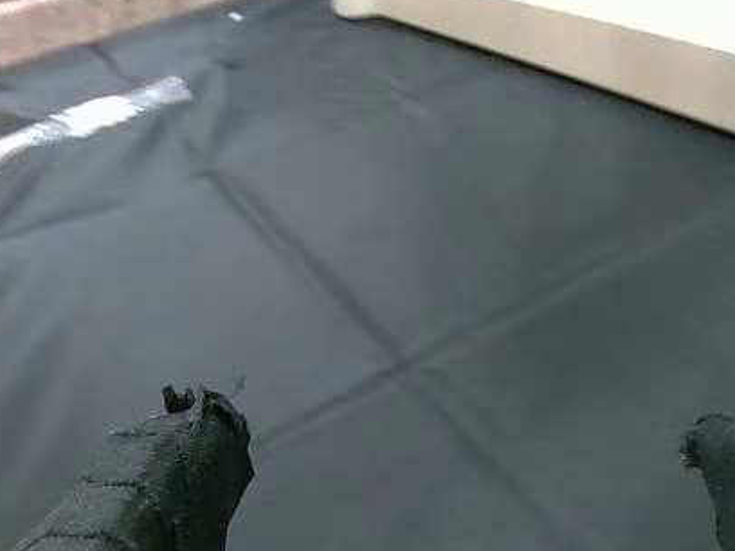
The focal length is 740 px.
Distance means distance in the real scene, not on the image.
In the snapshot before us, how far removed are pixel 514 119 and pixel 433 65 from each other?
102 millimetres

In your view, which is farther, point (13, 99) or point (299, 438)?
point (13, 99)

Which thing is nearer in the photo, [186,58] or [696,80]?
[696,80]

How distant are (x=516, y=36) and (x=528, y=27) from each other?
0.033 ft

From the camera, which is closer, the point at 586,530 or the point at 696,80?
the point at 586,530

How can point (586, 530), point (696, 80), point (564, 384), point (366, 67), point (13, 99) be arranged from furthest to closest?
1. point (13, 99)
2. point (366, 67)
3. point (696, 80)
4. point (564, 384)
5. point (586, 530)

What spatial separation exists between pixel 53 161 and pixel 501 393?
0.314m

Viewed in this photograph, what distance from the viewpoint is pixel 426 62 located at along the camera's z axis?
447 mm

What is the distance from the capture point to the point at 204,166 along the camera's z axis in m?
0.378

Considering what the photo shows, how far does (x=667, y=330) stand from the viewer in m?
0.212

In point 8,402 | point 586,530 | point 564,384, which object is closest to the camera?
point 586,530

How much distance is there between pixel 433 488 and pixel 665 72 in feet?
0.805

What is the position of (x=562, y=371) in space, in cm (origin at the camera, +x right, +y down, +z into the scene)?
(5.6, 2.7, 20.7)

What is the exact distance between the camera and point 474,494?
0.178 m

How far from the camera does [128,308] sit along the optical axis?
0.280 meters

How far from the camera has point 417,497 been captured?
7.12 inches

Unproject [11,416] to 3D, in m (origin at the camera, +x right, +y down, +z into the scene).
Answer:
(-0.114, 0.046, 0.244)

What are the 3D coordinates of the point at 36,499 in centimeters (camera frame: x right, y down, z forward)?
(-9.3, 6.3, 21.1)

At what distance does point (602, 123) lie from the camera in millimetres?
336

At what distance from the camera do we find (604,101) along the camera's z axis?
357mm

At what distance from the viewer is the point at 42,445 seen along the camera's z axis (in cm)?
22.9

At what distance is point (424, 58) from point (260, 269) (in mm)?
224

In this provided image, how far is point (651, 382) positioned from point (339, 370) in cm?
9.2
